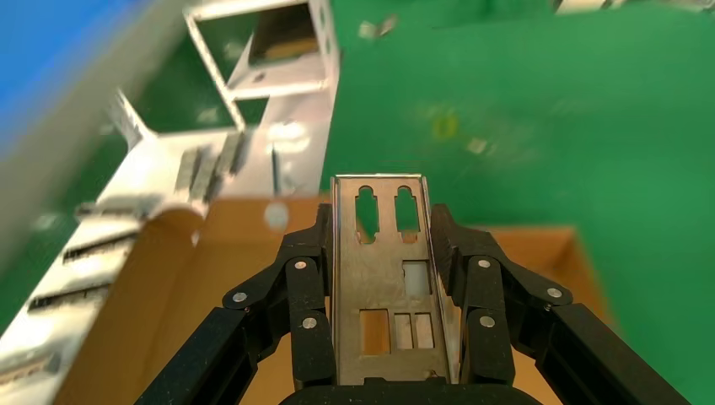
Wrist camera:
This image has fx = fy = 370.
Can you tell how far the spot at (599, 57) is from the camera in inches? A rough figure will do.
19 inches

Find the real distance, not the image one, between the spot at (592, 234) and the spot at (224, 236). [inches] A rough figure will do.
14 inches

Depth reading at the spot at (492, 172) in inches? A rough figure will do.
16 inches

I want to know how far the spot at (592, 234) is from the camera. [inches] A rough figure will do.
14 inches

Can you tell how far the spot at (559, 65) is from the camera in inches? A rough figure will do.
20 inches

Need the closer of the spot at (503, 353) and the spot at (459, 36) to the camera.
the spot at (503, 353)

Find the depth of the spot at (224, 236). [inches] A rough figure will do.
14 inches

